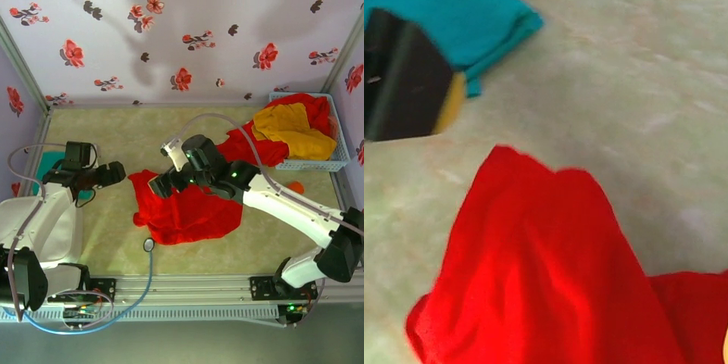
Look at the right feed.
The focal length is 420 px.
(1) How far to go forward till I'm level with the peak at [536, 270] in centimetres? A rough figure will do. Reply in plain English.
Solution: About 14 cm.
